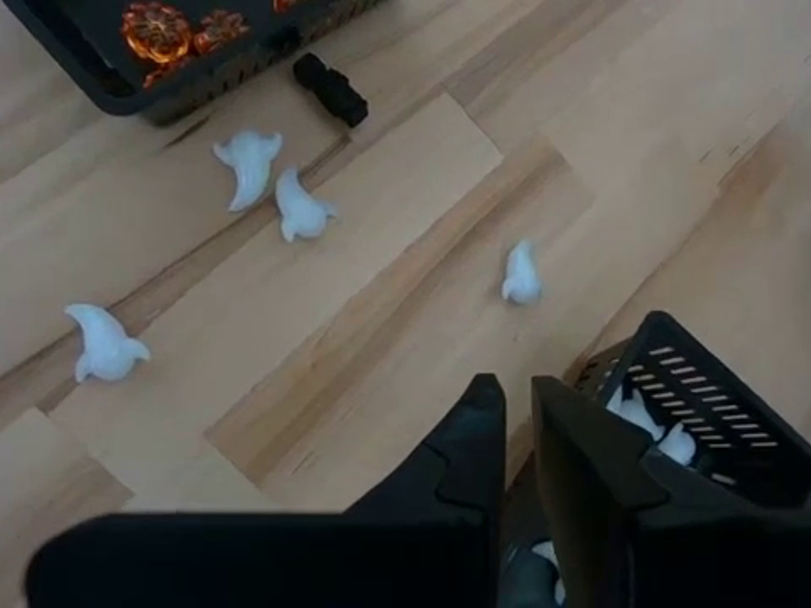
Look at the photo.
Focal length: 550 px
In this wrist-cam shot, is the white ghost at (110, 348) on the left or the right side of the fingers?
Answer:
left
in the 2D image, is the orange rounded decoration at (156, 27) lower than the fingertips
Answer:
no
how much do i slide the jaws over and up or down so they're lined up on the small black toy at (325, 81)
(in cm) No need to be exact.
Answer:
left: 7; up: 7
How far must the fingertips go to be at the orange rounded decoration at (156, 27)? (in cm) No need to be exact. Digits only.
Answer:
20
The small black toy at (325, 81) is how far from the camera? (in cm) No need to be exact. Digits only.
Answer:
22
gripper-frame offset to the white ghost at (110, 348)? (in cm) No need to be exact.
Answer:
left: 14; down: 2; forward: 8
